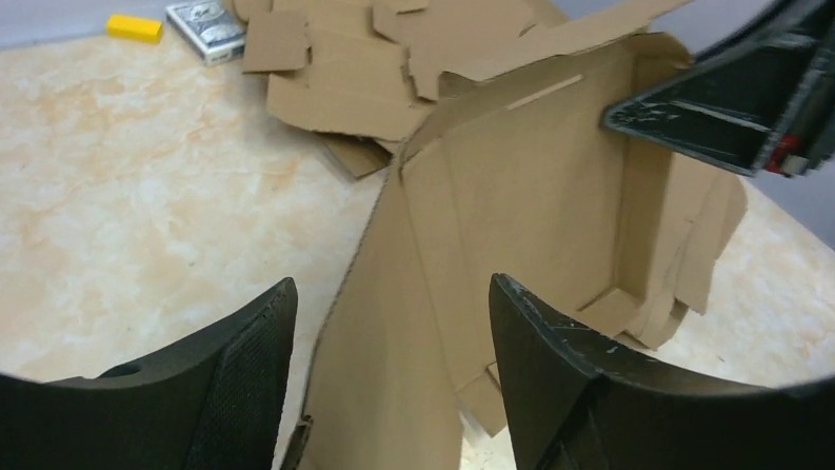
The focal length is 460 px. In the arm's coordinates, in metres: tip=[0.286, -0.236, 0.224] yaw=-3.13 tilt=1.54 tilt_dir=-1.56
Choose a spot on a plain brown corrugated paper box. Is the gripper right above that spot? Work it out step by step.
Plain brown corrugated paper box: at (514, 198)
Spot straight below the gripper: (331, 439)
Error right in the image ≈ 0.076 m
Error up in the image ≈ 0.091 m
Image right, in the arm's axes = (cos(yaw), sin(yaw)) = (cos(-3.13), sin(-3.13)) = (-1.000, -0.012)
Image up, in the arm's axes = (-sin(yaw), cos(yaw)) = (0.012, -1.000)
Move = error right × image right + error up × image up = 0.076 × (-1.000, -0.012) + 0.091 × (0.012, -1.000) = (-0.075, -0.092) m
New position = tip + move = (0.286, -0.236) + (-0.075, -0.092) = (0.211, -0.328) m
Distance to move = √((-0.075)² + (-0.092)²) = 0.119 m
Lined up (within 0.02 m)? 0.119 ≥ 0.02, so no
